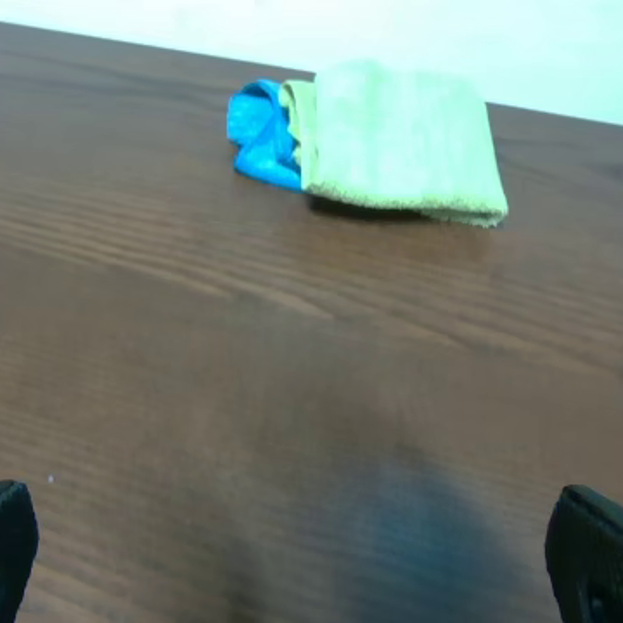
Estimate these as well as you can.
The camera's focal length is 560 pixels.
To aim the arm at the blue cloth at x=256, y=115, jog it 23 mm to the left and 19 mm up.
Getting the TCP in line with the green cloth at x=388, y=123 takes 69 mm to the right and 19 mm up.
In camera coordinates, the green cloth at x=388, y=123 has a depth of 383 mm.
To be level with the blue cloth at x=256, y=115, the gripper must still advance 377 mm.
